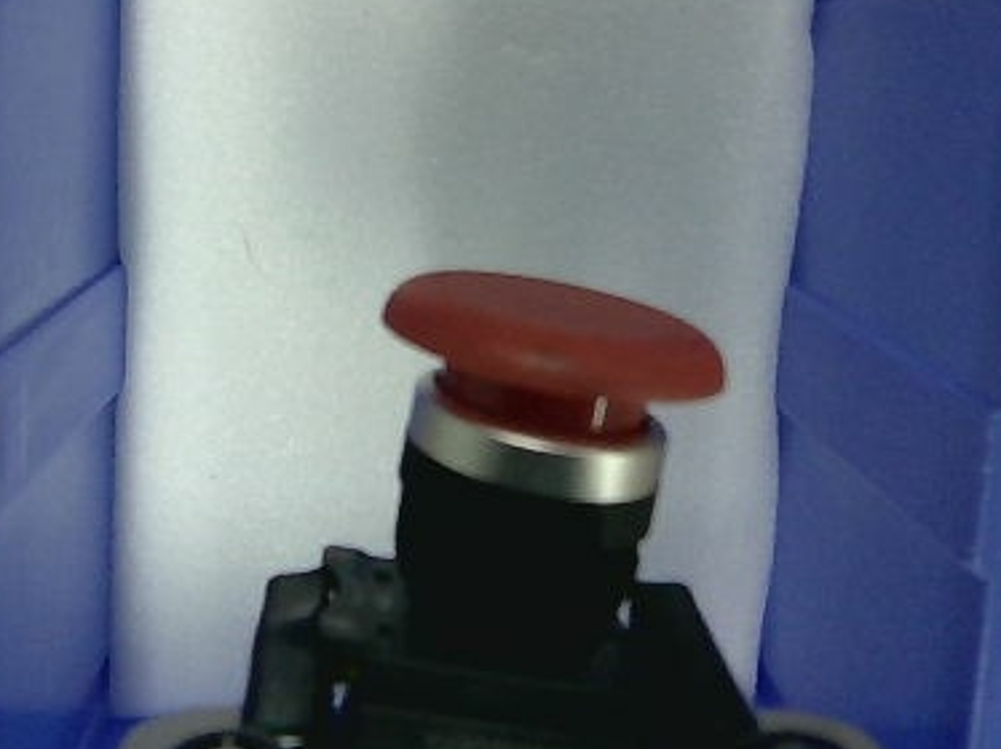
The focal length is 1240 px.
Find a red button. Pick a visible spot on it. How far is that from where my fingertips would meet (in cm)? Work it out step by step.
Where the fingertips would meet: at (496, 650), depth ≈ 16.0 cm
Red button: at (550, 359), depth ≈ 13.4 cm
Ahead = object depth − fingertip depth = 13.4 − 16.0 = -2.6 cm
Right of the fingertips ≈ 0.4 cm
Down from the fingertips ≈ -4.1 cm
Total distance = √(ahead² + right² + down²) = √((-2.6)² + 0.4² + (-4.1)²) = 4.9 cm
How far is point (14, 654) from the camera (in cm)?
24.9
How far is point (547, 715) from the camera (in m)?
0.134
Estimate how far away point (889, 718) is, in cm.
25.0
